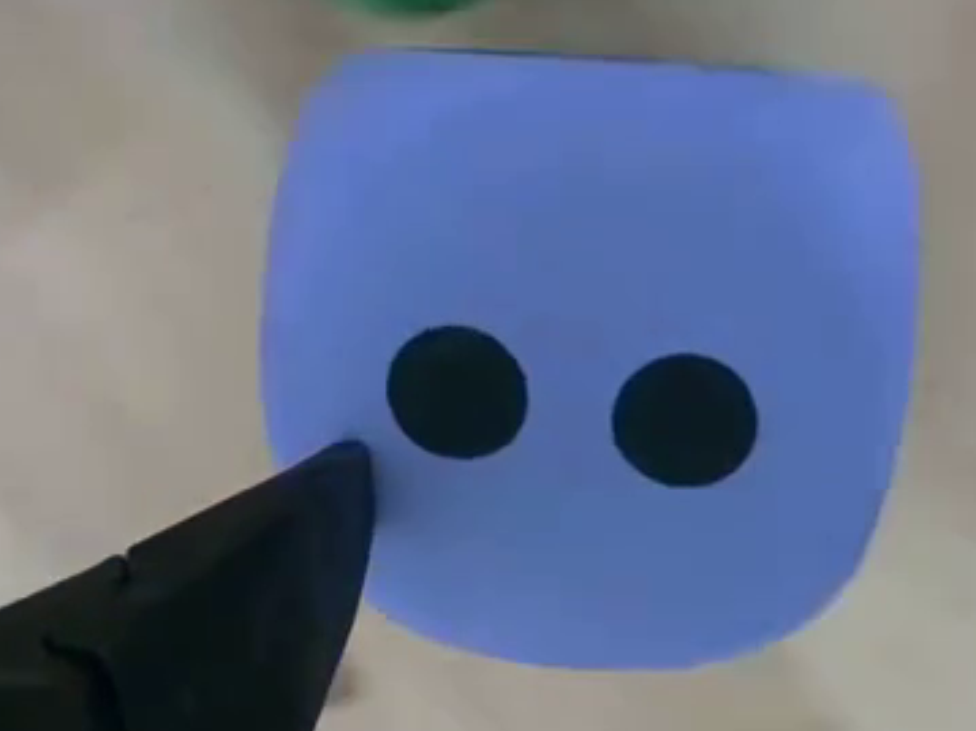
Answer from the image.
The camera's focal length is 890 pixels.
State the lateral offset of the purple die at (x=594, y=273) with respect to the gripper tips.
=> Left: 1.2 centimetres
